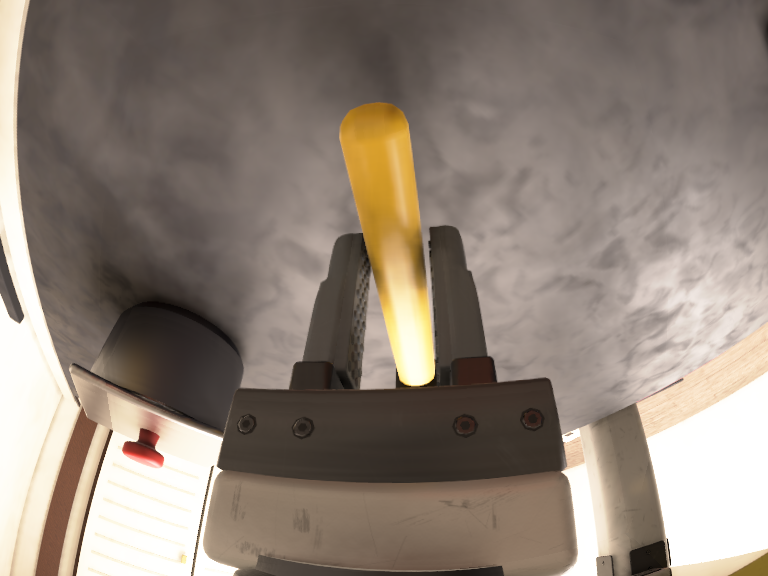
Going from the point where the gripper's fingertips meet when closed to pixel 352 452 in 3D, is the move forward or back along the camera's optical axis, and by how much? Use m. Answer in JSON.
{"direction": "back", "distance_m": 0.067}

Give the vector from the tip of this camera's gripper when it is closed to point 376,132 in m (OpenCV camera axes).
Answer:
(-0.007, -0.022, -0.049)

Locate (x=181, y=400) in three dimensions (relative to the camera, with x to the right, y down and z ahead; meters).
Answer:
(-0.138, 0.077, 0.212)

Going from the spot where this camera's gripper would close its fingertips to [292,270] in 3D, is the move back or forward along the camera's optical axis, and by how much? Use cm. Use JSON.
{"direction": "forward", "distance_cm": 9.2}

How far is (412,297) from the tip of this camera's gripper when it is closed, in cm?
2.0

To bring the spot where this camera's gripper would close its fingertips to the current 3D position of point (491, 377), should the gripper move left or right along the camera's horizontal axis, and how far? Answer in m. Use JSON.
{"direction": "right", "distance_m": 0.019}

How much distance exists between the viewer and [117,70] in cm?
12.2

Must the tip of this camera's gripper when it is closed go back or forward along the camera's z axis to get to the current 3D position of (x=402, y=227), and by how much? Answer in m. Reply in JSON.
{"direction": "back", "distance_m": 0.028}

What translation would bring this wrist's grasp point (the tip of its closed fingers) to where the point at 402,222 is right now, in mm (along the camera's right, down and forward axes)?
(0, -4, -29)

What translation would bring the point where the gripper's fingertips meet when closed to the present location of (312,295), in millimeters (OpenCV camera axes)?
(-53, 20, 109)

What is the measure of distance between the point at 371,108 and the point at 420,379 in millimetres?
122

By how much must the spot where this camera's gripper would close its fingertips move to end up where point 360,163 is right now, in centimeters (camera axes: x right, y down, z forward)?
(-1.1, -1.6, -4.3)

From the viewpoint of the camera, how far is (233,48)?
0.123 m

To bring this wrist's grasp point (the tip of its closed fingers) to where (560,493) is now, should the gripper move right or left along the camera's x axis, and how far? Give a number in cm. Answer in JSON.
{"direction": "right", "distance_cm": 2.5}

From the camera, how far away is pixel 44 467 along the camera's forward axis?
5.467 ft

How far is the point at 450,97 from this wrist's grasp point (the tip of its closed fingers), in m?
0.072

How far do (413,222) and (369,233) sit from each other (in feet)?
0.043

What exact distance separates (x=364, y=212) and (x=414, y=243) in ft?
0.061

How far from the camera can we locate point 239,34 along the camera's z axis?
118 mm

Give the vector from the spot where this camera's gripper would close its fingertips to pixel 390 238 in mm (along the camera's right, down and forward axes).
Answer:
(-3, 1, -26)
